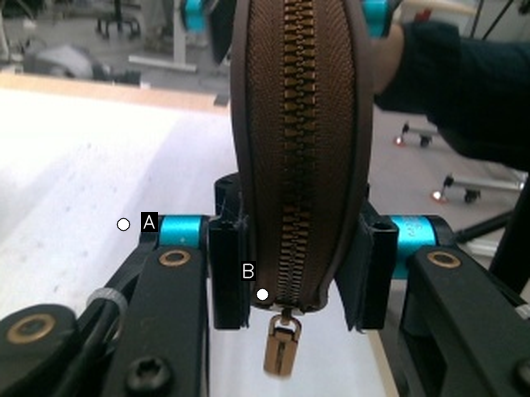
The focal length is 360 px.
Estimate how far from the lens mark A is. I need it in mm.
Maybe 279 mm.
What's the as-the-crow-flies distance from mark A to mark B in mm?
My estimate is 217 mm.
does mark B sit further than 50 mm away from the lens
yes
